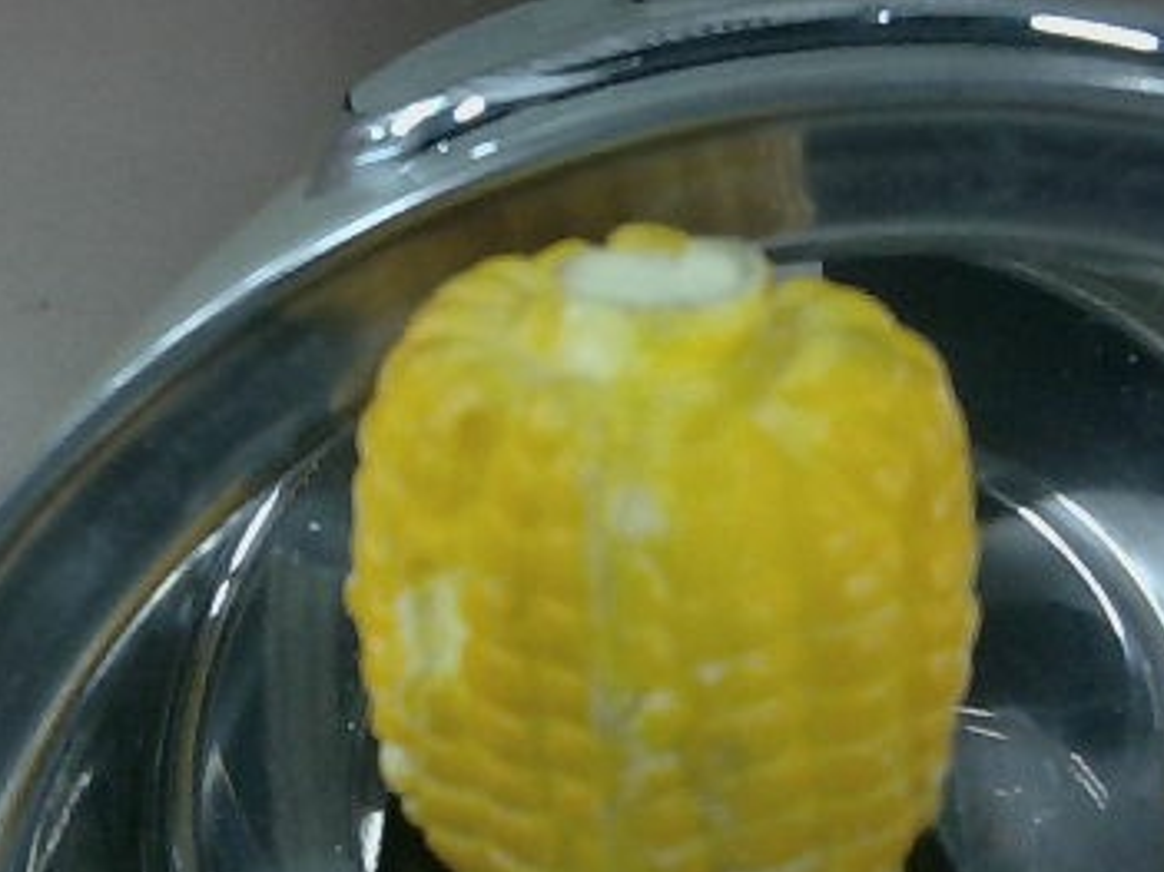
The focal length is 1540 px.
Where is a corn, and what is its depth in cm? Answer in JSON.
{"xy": [661, 585], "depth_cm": 11.7}
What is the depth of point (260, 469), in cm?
15.1
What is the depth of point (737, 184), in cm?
14.4
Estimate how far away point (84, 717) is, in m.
0.162
